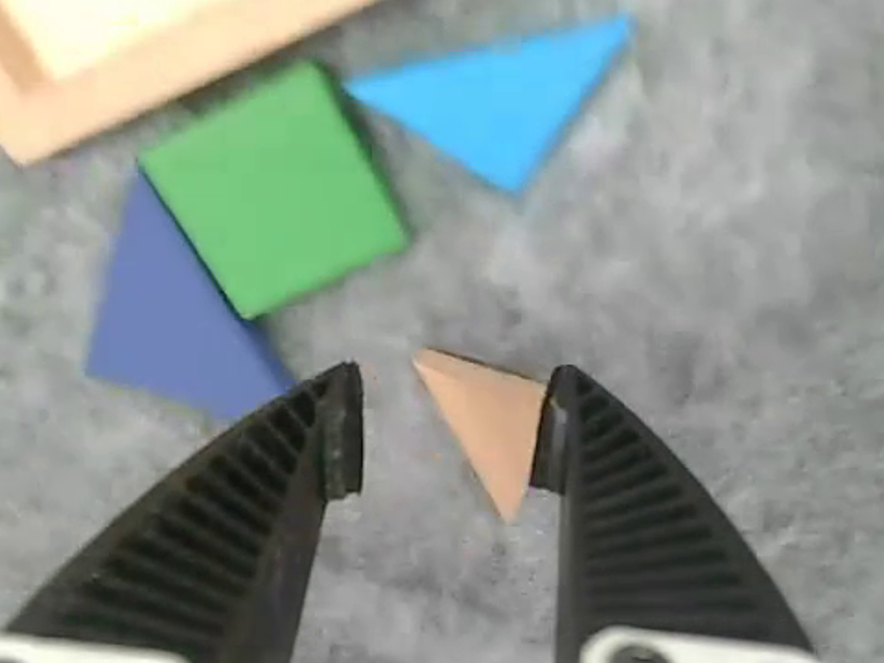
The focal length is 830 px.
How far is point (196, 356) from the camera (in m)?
0.169
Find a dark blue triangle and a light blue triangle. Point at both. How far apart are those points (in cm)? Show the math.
Dark blue triangle: at (174, 317), depth ≈ 16.6 cm
Light blue triangle: at (505, 105), depth ≈ 14.8 cm
Difference across the image ≈ 7.4 cm
Depth difference = 16.6 − 14.8 = 1.8 cm
Distance = √(difference across the image² + depth difference²) = √(7.4² + 1.8²) = 7.6 cm
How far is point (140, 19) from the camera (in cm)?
14.5
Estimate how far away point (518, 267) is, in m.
0.171
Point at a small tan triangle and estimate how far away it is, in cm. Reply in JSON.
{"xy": [487, 413], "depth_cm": 17.6}
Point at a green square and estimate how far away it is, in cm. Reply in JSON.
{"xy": [275, 188], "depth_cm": 15.5}
